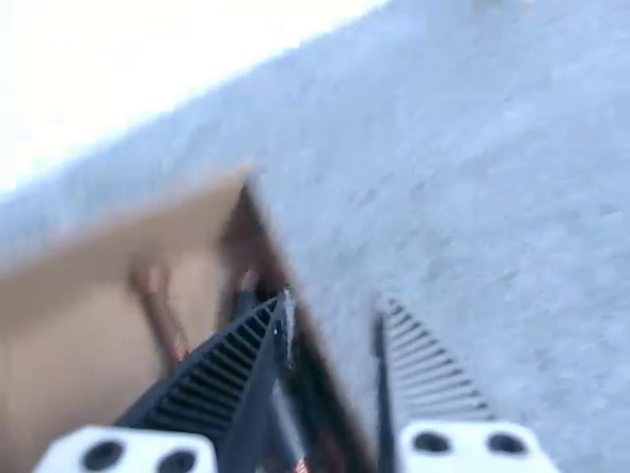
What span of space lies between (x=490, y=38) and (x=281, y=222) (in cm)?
24.0

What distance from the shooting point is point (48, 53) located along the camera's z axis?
0.283 meters

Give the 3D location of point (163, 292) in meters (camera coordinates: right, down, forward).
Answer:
(-0.092, 0.034, 0.271)

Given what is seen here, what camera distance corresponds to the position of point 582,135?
0.306m

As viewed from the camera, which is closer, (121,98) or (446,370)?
(446,370)

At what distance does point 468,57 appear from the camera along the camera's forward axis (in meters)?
0.360

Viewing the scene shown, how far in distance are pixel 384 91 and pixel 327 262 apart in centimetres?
15.7

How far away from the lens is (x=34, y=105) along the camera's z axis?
297 millimetres

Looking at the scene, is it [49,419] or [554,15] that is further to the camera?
[554,15]

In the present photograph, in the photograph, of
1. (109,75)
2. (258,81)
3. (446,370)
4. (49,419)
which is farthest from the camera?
(258,81)

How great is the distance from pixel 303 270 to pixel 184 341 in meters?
0.080

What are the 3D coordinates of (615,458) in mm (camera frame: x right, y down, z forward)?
(138, 102, 202)

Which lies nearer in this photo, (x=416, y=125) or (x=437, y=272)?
(x=437, y=272)

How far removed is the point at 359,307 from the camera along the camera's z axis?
25.5 centimetres

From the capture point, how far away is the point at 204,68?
0.354 metres

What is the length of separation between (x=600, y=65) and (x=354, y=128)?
0.197 meters

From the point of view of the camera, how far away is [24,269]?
237mm

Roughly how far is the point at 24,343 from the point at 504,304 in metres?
0.276

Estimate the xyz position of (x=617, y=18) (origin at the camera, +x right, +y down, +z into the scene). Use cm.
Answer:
(25.4, -18.3, 36.9)

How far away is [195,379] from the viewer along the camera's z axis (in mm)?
95

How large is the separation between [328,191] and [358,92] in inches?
3.93

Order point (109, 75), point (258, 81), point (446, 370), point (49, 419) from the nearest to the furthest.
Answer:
point (446, 370)
point (49, 419)
point (109, 75)
point (258, 81)

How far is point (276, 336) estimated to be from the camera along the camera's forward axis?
12.0 centimetres
